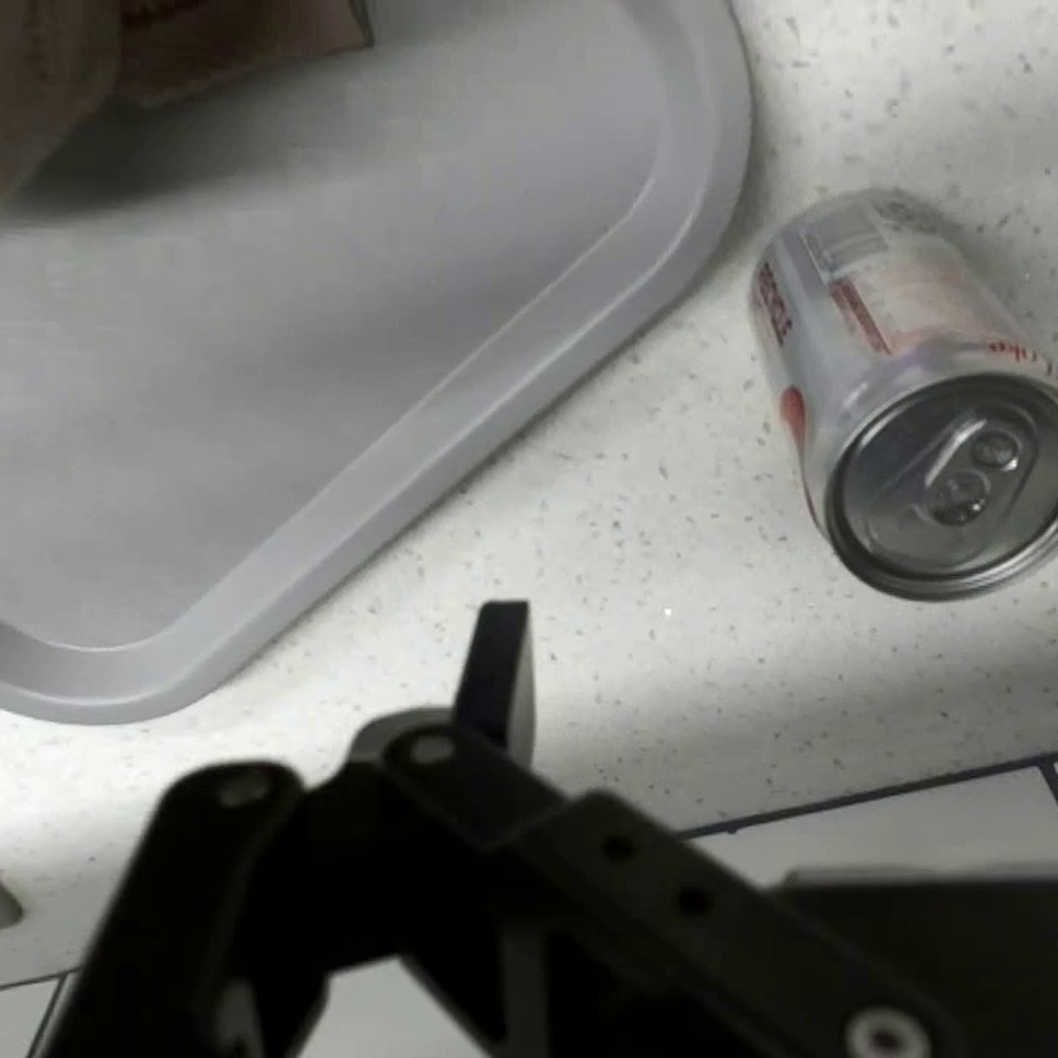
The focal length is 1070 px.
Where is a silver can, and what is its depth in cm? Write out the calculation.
Pixel: (902, 381)
Opposite edges: (800, 471), (1018, 322)
Span in pixels = √((1018 - 800)² + (471 - 322)²) = 264 px
True span ≈ 5.2 cm
Distance from the camera = focal length × true span / span in pixels = 1070 × 5.2 / 264 = 21.1 cm
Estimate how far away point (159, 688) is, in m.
0.343
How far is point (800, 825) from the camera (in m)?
0.408
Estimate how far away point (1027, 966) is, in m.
0.084
